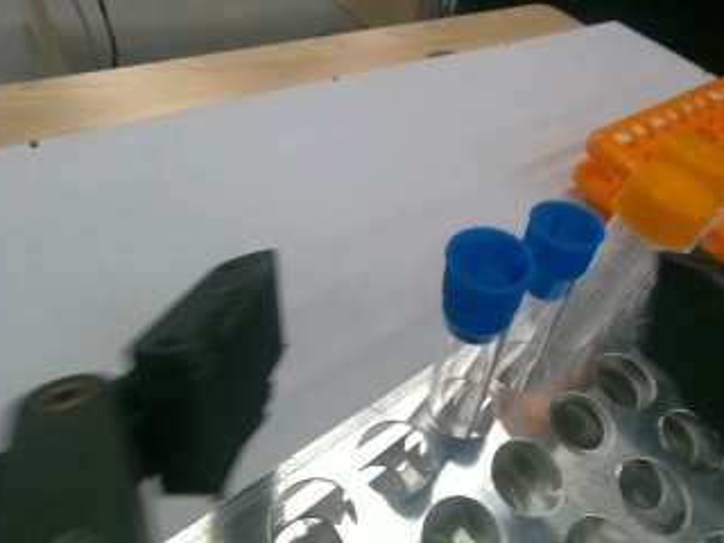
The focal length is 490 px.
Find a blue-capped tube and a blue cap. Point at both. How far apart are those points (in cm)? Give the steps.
Blue-capped tube: at (489, 265), depth ≈ 7.7 cm
Blue cap: at (564, 229), depth ≈ 10.5 cm
Gap in the image plane ≈ 2.2 cm
Depth gap = 10.5 − 7.7 = 2.8 cm
Distance = √(gap in the image plane² + depth gap²) = √(2.2² + 2.8²) = 3.6 cm
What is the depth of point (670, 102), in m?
0.345
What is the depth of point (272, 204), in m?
0.274
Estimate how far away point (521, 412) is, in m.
0.132
